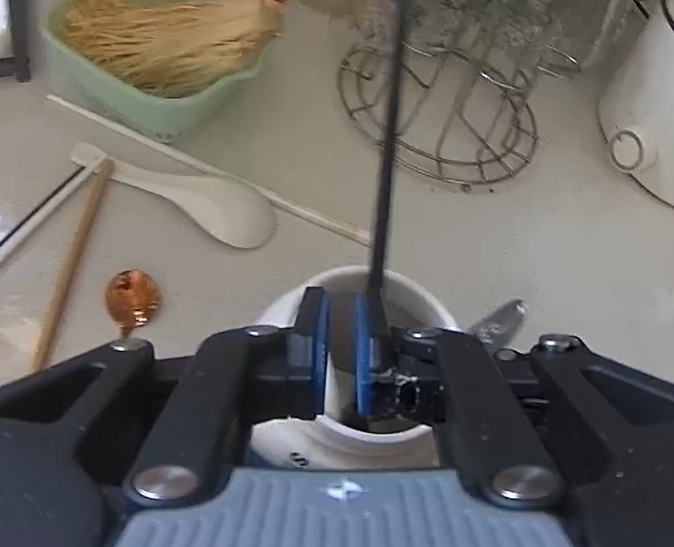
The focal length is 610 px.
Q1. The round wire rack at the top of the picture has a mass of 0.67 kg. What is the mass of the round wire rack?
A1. The round wire rack has a mass of 0.67 kg.

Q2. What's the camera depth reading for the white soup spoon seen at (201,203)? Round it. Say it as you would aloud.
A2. fourteen inches

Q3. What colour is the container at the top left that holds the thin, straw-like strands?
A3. The container is light green.

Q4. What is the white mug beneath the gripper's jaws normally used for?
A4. Holding drinks

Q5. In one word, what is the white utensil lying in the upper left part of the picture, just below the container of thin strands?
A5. Spoon

